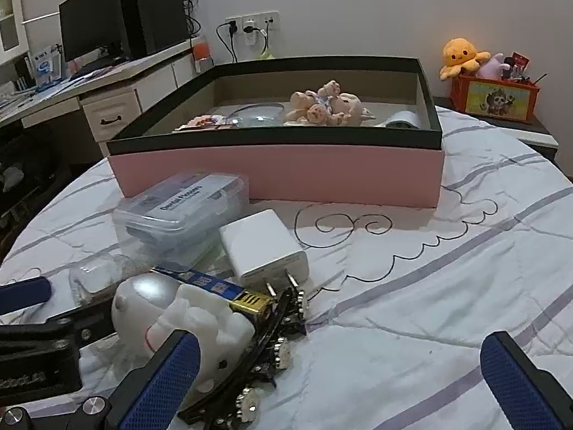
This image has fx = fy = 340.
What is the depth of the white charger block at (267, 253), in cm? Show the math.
Actual size ≈ 3.8 cm
Edge pixels: (232, 268), (296, 241)
Size in the image = √((296 - 232)² + (268 - 241)²) = 69 px
Depth = focal length · actual size / size in the image = 340 · 3.8 / 69 = 18.7 cm
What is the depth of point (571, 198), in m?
0.232
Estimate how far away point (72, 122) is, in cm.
162.0
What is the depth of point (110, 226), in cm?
23.7
